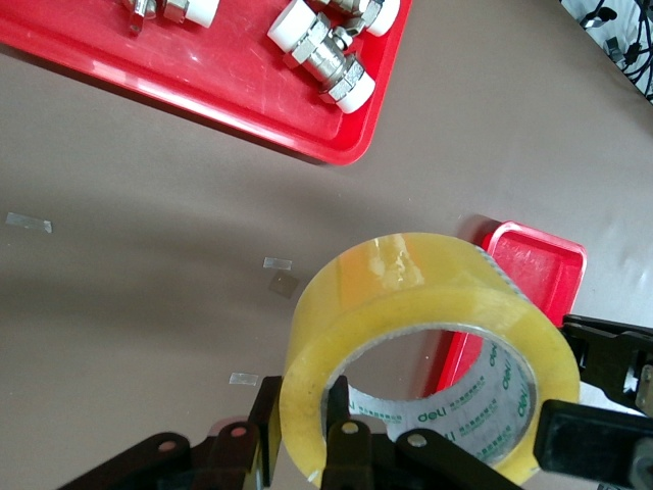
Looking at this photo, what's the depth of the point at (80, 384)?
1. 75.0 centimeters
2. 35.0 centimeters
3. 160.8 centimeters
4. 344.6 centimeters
2
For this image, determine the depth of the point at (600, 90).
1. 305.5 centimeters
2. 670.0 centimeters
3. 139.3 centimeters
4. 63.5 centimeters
4
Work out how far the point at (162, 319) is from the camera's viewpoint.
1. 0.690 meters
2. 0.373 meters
2
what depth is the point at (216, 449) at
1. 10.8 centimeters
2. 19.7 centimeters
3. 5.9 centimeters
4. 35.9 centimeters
1
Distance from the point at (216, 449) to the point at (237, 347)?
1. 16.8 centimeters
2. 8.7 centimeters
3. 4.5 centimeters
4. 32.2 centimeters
4
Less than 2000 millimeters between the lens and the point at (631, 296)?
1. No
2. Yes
2
